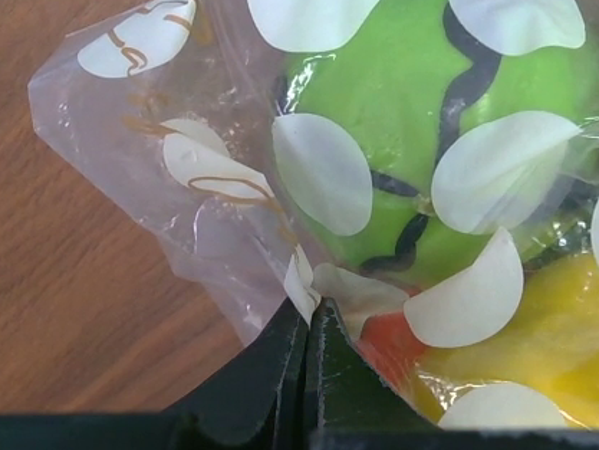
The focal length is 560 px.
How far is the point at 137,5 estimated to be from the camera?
0.581 feet

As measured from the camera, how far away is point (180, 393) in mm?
229

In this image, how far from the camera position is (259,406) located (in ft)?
0.259

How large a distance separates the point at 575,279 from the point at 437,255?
0.093 feet

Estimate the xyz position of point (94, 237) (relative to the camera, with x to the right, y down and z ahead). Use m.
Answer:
(-0.073, 0.005, 0.207)

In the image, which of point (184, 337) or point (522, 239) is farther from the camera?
point (184, 337)

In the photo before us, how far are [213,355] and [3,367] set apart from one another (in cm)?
8.4

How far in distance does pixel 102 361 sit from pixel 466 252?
16.4 centimetres

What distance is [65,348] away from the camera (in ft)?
0.740

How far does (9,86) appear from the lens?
19.0 centimetres

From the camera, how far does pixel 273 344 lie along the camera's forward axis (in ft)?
0.349

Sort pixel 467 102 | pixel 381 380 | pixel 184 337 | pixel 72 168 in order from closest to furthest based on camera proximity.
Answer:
1. pixel 381 380
2. pixel 467 102
3. pixel 72 168
4. pixel 184 337

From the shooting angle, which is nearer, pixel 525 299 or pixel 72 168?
pixel 525 299

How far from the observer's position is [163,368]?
8.89 inches

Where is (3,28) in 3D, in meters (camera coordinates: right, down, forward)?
(-0.094, -0.063, 0.183)

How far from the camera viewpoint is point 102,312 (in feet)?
0.717

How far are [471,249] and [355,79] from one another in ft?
0.145
